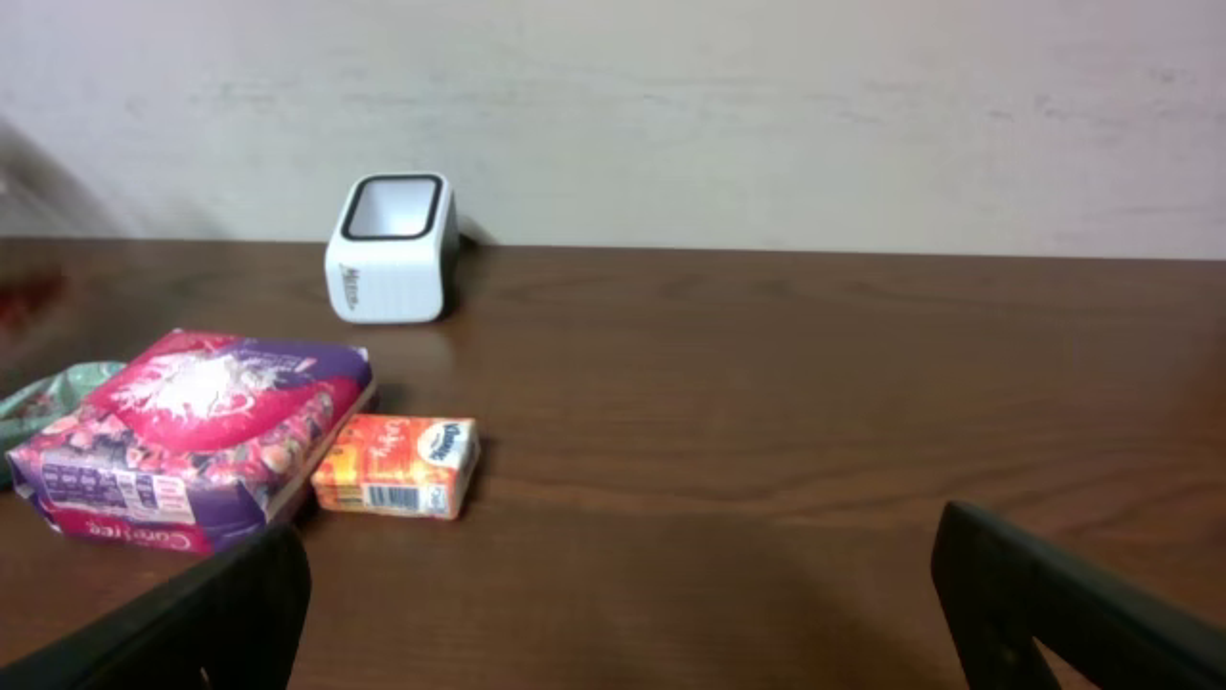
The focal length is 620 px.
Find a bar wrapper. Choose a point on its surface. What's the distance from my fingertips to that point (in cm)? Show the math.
Where the fingertips would meet: at (606, 571), depth ≈ 9.5 cm
Bar wrapper: at (397, 462), depth ≈ 30.6 cm
Ahead = object depth - fingertip depth = 30.6 - 9.5 = 21.1 cm
Right of the fingertips ≈ -10.3 cm
Down from the fingertips ≈ 2.4 cm
Distance = sqrt(ahead^2 + right^2 + down^2) = sqrt(21.1^2 + (-10.3)^2 + 2.4^2) = 23.6 cm
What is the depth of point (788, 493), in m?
0.326
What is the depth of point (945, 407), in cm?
38.5
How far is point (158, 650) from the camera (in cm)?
6.4
